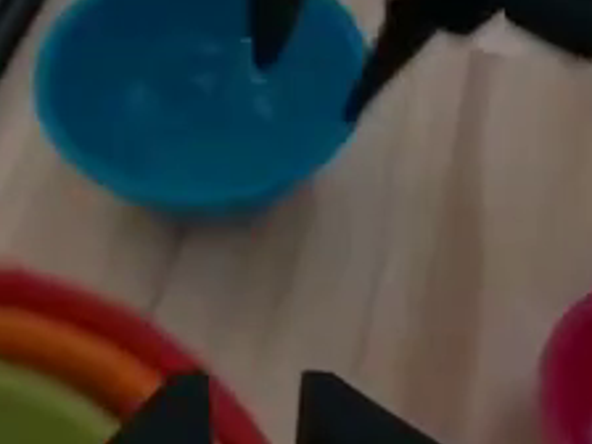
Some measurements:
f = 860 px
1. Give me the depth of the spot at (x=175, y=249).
About 43 centimetres from the camera.
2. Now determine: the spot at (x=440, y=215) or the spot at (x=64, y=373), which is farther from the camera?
The spot at (x=440, y=215) lies farther out.
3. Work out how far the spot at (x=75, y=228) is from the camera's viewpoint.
Estimated at 44 centimetres.
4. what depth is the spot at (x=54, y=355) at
Its depth is about 29 centimetres.
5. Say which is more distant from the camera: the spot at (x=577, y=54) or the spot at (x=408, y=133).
That's the spot at (x=408, y=133).
